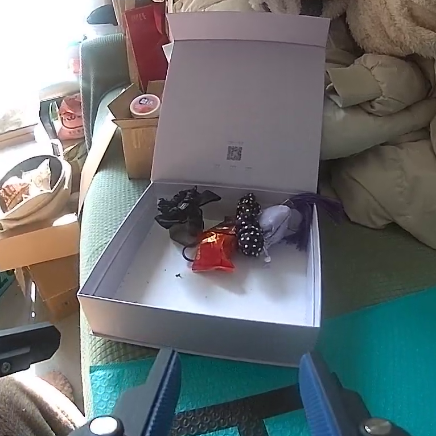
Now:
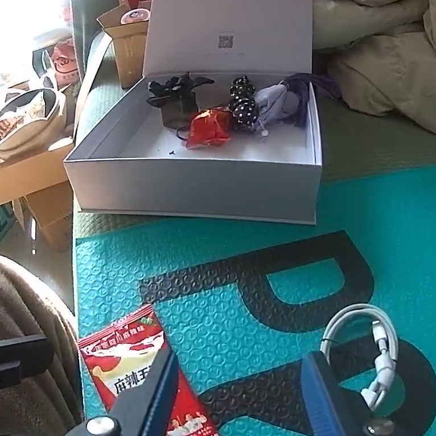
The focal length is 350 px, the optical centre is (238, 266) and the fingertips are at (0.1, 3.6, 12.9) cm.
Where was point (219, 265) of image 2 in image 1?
[222, 408]
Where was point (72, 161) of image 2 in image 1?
[85, 295]
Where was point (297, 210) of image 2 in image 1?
[295, 355]
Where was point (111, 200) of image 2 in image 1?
[121, 331]
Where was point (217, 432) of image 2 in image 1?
out of view
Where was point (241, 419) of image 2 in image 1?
out of view
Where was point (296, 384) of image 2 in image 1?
out of view
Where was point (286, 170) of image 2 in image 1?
[284, 328]
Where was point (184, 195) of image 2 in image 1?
[190, 337]
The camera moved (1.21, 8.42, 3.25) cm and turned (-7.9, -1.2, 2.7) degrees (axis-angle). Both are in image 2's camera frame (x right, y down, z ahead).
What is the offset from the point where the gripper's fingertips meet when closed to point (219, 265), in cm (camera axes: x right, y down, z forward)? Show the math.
In image 1: (222, 408)
Lens distortion: too large to triangulate
Depth by eye ≈ 27.0 cm
Right of the camera = (x - centre x) * depth / focal length = (219 - 238) * 27.0 / 350 = -1.5 cm
Down from the camera = (y - centre y) * depth / focal length = (265 - 266) * 27.0 / 350 = -0.1 cm
From the fingertips = (right, down, depth) - fingertips = (-1.5, -0.1, 27.0) - (0.1, 3.6, 12.9) = (-1.6, -3.7, 14.1) cm
Would closing now pinch that exact spot? no
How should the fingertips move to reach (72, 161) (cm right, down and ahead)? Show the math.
In image 1: (85, 295)
Lens distortion: too large to triangulate
Depth by eye ≈ 27.3 cm
Right of the camera ≈ -14.6 cm
Down from the camera ≈ -9.2 cm
From the fingertips = (right, down, depth) - fingertips = (-14.6, -9.2, 27.3) - (0.1, 3.6, 12.9) = (-14.7, -12.8, 14.4) cm
Would closing now pinch that exact spot? no
